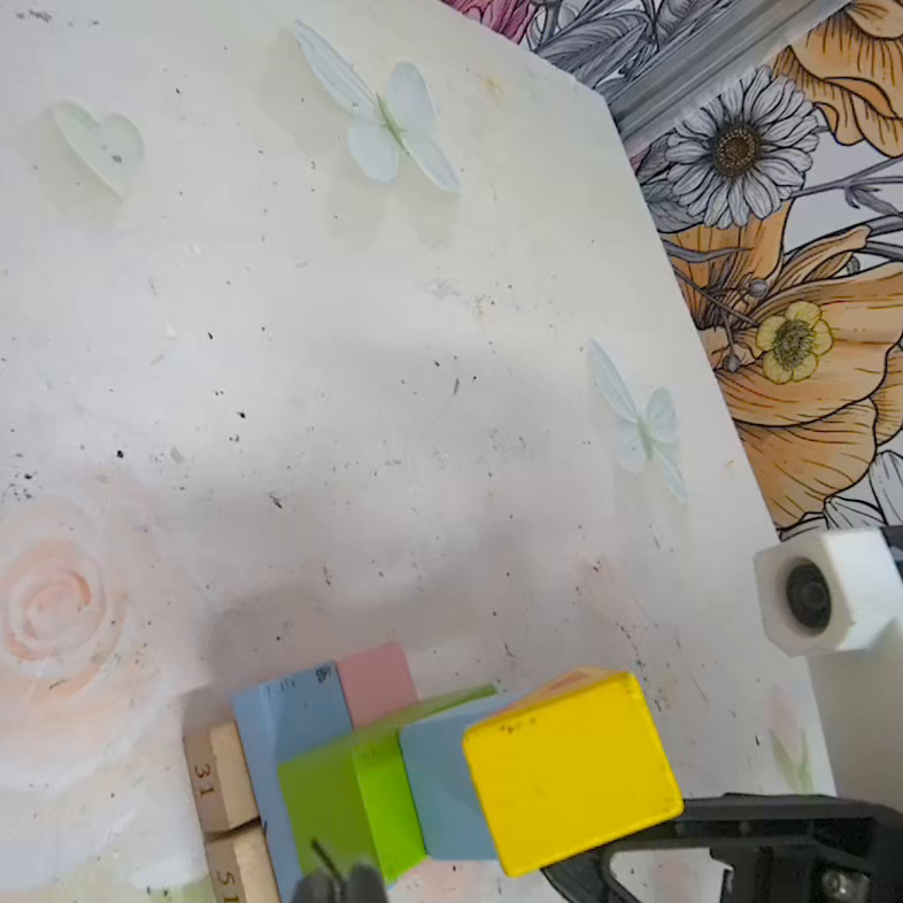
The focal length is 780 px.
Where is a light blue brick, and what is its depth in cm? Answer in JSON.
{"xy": [456, 838], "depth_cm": 17.3}
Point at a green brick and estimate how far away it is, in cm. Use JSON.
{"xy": [349, 800], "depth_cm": 18.1}
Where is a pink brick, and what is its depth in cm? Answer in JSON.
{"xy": [372, 674], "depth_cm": 23.3}
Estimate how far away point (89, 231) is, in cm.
25.5
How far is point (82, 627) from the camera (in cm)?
21.0
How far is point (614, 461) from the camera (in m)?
0.452
